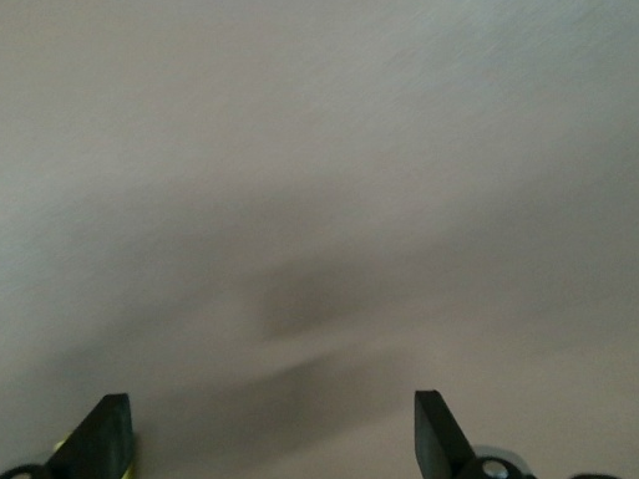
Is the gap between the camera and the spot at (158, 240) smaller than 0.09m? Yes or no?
no
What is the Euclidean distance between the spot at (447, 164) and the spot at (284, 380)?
Somewhere around 0.12m.
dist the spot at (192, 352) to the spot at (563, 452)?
~0.18m
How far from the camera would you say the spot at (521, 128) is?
It's roughly 0.20m from the lens.
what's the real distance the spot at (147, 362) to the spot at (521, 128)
0.19m or so.
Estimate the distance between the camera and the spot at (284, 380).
The depth is 0.22m.
